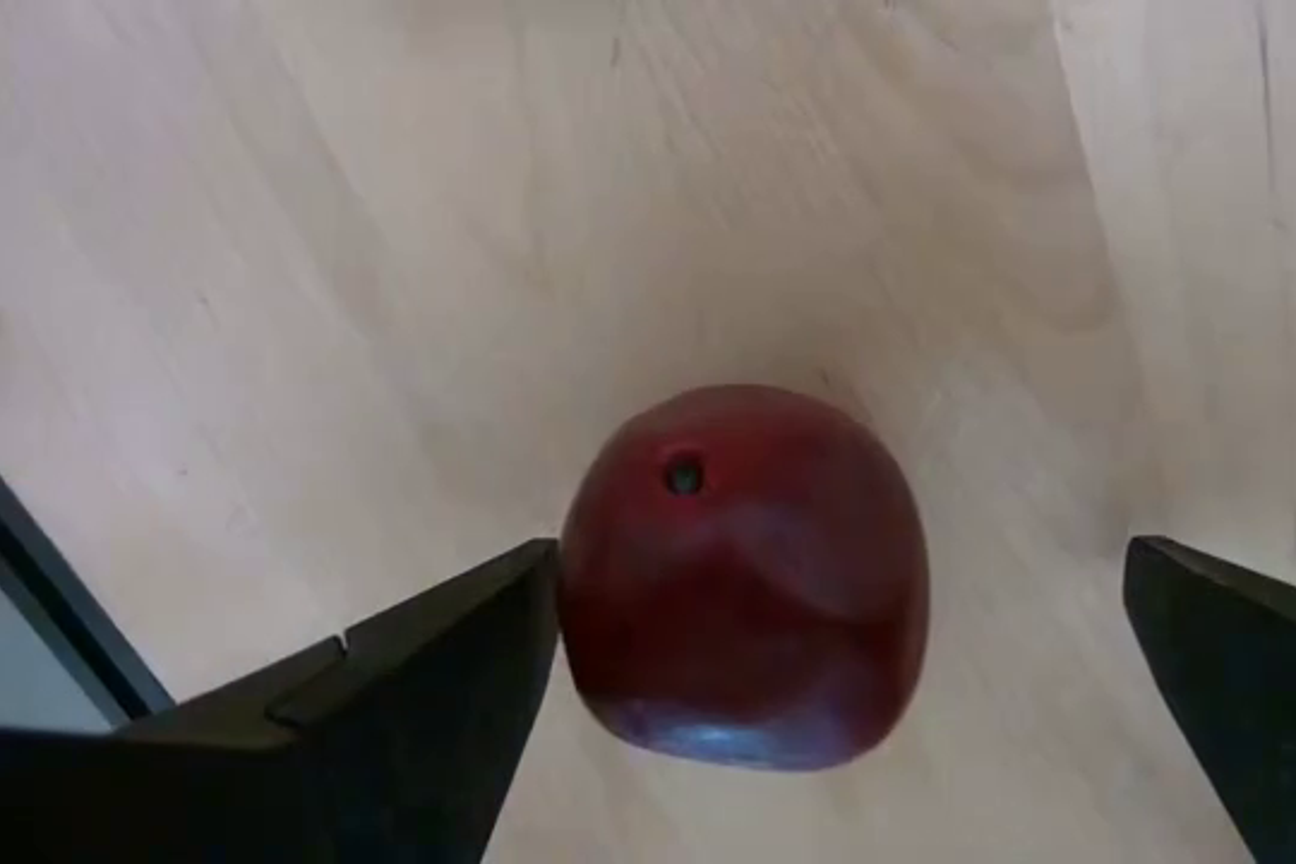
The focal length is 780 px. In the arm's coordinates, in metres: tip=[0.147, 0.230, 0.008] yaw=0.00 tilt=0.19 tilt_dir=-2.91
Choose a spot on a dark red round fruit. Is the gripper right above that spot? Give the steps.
Dark red round fruit: at (745, 577)
Going straight down, the gripper lands at: (841, 567)
Offset right in the image: about -0.007 m
Offset up in the image: about 0.017 m
Image right, in the arm's axes = (cos(yaw), sin(yaw)) = (cos(0.00), sin(0.00)) = (1.000, 0.000)
Image up, in the arm's axes = (-sin(yaw), cos(yaw)) = (0.000, 1.000)
Move = offset right * image right + offset up * image up = -0.007 * (1.000, 0.000) + 0.017 * (0.000, 1.000) = (-0.007, 0.017) m
Target = tip + move = (0.147, 0.230) + (-0.007, 0.017) = (0.140, 0.247) m
Length of the move = sqrt((-0.007)^2 + 0.017^2) = 0.018 m
Lined up (within 0.02 m)? 0.018 < 0.02, so yes
